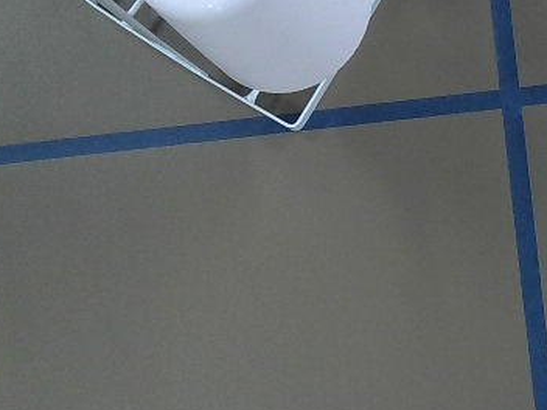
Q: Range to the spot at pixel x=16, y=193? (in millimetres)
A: From the viewpoint of this photo, the spot at pixel x=16, y=193 is 410mm away.
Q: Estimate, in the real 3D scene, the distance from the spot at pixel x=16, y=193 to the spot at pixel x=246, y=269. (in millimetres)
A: The distance of the spot at pixel x=16, y=193 from the spot at pixel x=246, y=269 is about 133mm.
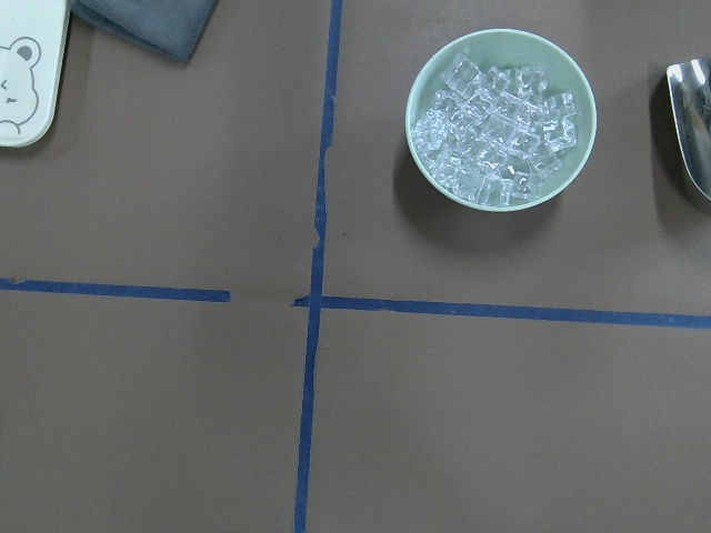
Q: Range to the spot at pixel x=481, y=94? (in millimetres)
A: From the viewpoint of this photo, the spot at pixel x=481, y=94 is 396mm away.
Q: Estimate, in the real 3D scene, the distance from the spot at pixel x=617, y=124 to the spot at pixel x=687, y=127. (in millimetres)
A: The distance of the spot at pixel x=617, y=124 from the spot at pixel x=687, y=127 is about 50mm.
